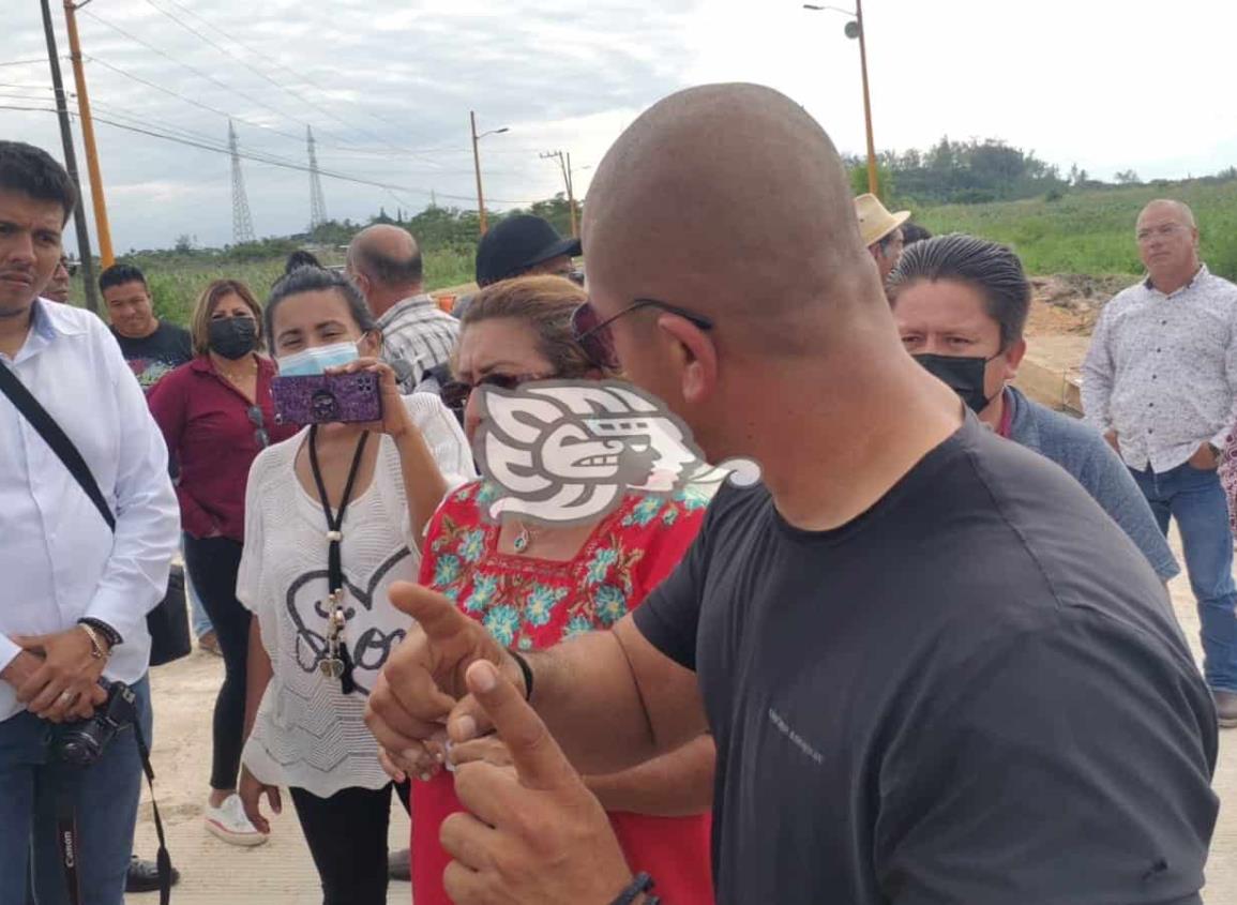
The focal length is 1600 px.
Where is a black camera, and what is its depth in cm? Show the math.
Pixel: (97, 727)
Endpoints: (63, 760), (133, 690)
Apparent span = √((133 - 63)² + (760 - 690)²) = 99 px
Physical span ≈ 12.8 cm
Depth = focal length × physical span / apparent span = 1600 × 12.8 / 99 = 206.9 cm
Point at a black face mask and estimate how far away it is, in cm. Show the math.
Pixel: (960, 376)
Endpoints: (911, 355), (991, 400)
Apparent span = √((991 - 911)² + (400 - 355)²) = 92 px
Physical span ≈ 11.6 cm
Depth = focal length × physical span / apparent span = 1600 × 11.6 / 92 = 201.7 cm
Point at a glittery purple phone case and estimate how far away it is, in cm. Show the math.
Pixel: (327, 398)
Endpoints: (274, 400), (381, 397)
Apparent span = √((381 - 274)² + (400 - 397)²) = 107 px
Physical span ≈ 13.3 cm
Depth = focal length × physical span / apparent span = 1600 × 13.3 / 107 = 198.9 cm
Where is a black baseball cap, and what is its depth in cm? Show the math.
Pixel: (519, 247)
Endpoints: (477, 261), (577, 239)
Apparent span = √((577 - 477)² + (261 - 239)²) = 102 px
Physical span ≈ 20.2 cm
Depth = focal length × physical span / apparent span = 1600 × 20.2 / 102 = 316.9 cm
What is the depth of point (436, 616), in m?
1.422
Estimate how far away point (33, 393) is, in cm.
209.0
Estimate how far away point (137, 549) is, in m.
2.159
